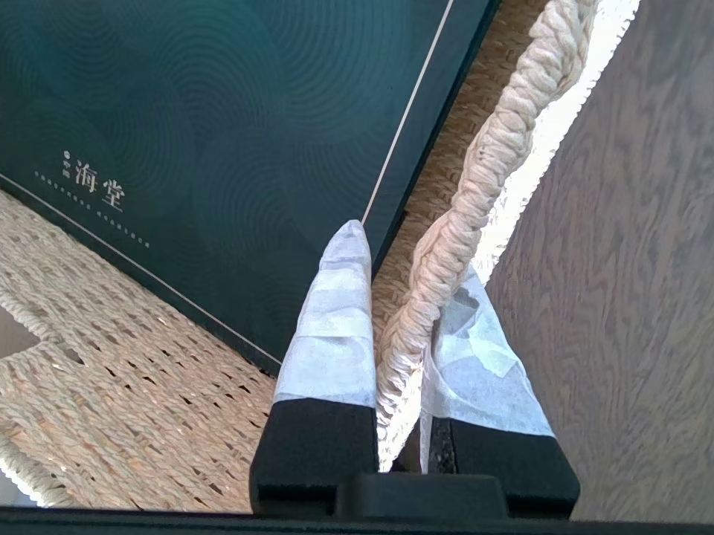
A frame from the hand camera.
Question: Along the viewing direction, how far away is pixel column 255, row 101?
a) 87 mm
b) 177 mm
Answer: b) 177 mm

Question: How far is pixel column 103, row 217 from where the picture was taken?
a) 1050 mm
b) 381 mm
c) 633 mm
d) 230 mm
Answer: d) 230 mm

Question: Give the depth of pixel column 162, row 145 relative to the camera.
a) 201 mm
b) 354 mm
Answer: a) 201 mm

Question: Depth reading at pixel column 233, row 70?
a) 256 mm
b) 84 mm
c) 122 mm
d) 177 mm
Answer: d) 177 mm

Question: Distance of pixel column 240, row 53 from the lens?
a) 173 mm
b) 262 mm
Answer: a) 173 mm

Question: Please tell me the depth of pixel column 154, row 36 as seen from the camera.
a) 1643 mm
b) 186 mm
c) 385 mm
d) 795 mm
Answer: b) 186 mm

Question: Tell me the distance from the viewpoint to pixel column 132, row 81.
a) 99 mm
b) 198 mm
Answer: b) 198 mm

